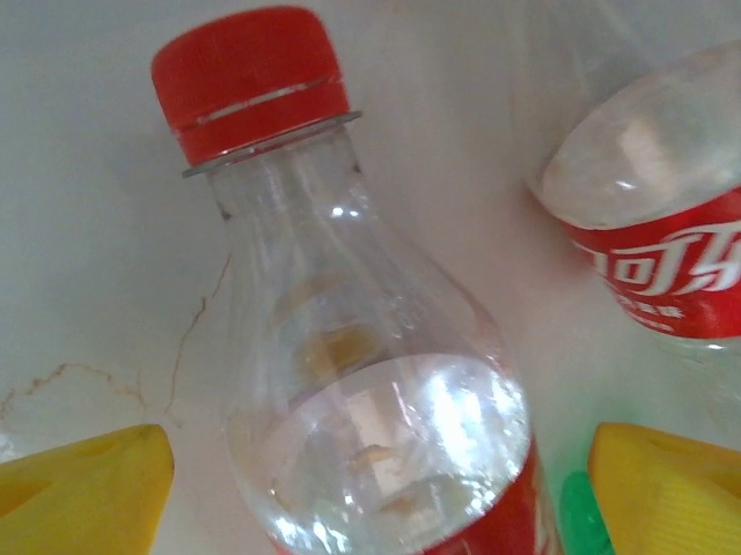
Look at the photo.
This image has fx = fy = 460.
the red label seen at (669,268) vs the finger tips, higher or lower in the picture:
higher
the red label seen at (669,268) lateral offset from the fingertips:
right: 6.5 cm
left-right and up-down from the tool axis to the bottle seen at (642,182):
right: 5.5 cm and up: 4.9 cm
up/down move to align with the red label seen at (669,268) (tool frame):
up: 3.0 cm
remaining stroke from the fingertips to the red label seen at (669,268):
2.3 cm
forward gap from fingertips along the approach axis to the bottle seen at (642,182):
2.5 cm
